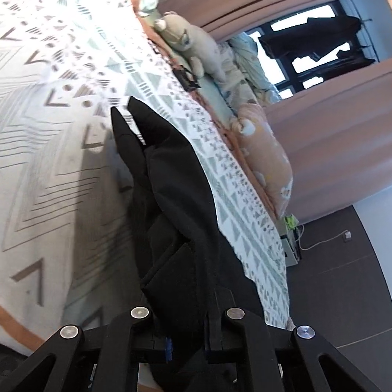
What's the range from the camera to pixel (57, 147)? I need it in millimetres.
Roughly 237 millimetres.
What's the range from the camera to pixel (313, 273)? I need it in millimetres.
Roughly 1796 millimetres.
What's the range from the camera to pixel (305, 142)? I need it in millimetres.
Roughly 1687 millimetres.
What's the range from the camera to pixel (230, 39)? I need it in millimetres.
Roughly 1506 millimetres.
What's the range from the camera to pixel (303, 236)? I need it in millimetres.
Roughly 2112 millimetres.
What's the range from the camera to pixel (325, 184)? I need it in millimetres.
Roughly 1887 millimetres.
